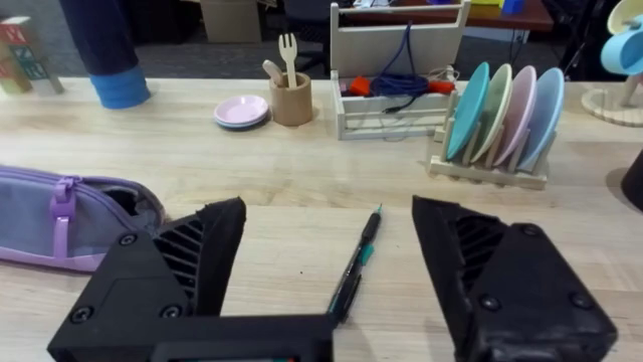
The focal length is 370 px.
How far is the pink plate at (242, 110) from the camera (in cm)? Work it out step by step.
Actual size ~ 7.8 cm
Edges: (215, 110), (267, 110)
Apparent size = 267 - 215 = 52 px
Distance from the camera = focal length * actual size / apparent size = 370 * 7.8 / 52 = 55.5 cm
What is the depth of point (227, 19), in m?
3.06
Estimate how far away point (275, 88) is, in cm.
50.3
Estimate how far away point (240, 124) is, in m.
0.51
